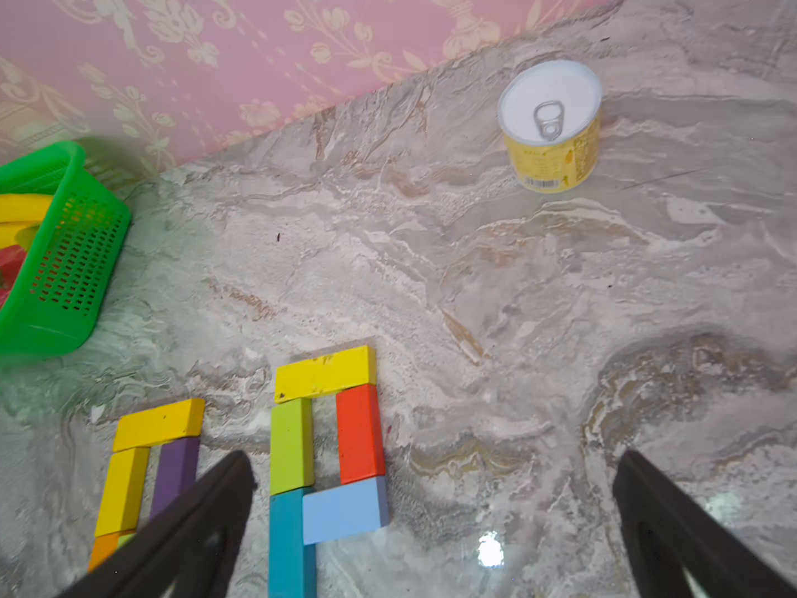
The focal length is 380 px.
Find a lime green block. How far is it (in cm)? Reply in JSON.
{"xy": [293, 421], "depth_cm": 30.0}
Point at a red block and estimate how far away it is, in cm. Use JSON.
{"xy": [356, 402], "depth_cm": 28.8}
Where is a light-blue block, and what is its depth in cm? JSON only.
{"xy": [345, 511], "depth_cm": 25.8}
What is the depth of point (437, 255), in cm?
33.3
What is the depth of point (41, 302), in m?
0.395
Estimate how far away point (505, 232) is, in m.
0.319
